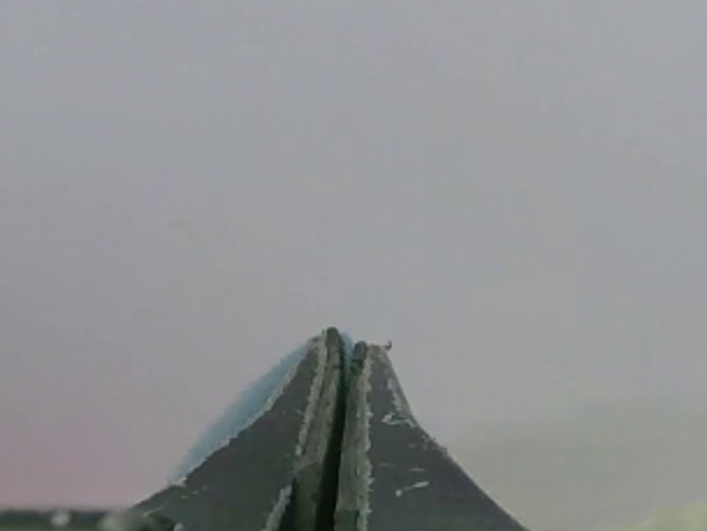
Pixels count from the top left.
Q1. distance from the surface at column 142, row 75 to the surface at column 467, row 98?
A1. 14.8 cm

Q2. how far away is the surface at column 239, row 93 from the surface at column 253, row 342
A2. 15.6 cm

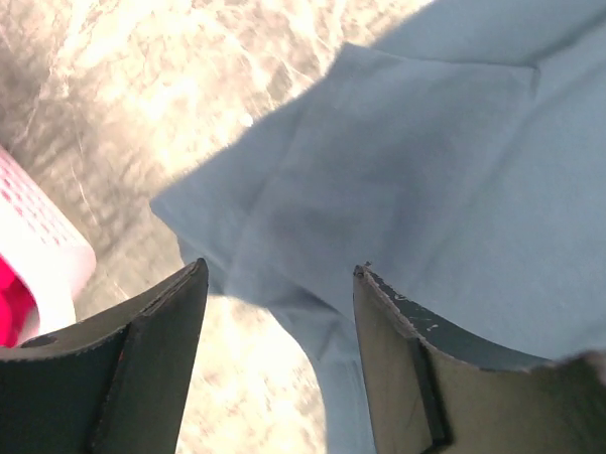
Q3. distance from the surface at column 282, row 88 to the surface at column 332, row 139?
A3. 4.5 cm

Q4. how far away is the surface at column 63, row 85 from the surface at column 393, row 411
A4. 27.1 cm

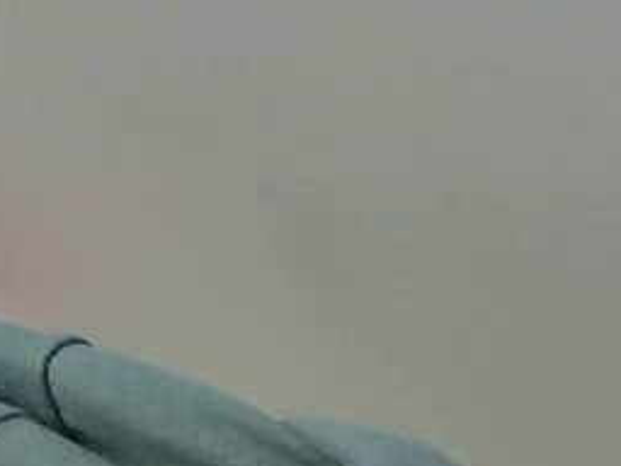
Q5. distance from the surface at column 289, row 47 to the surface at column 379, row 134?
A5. 7.1 cm

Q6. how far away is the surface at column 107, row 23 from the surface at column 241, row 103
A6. 9.6 cm

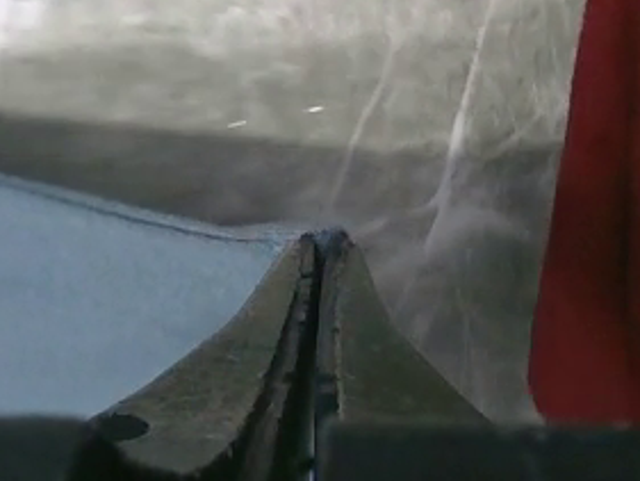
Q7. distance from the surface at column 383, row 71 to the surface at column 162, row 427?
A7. 13.4 cm

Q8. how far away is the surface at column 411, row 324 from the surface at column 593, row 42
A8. 9.0 cm

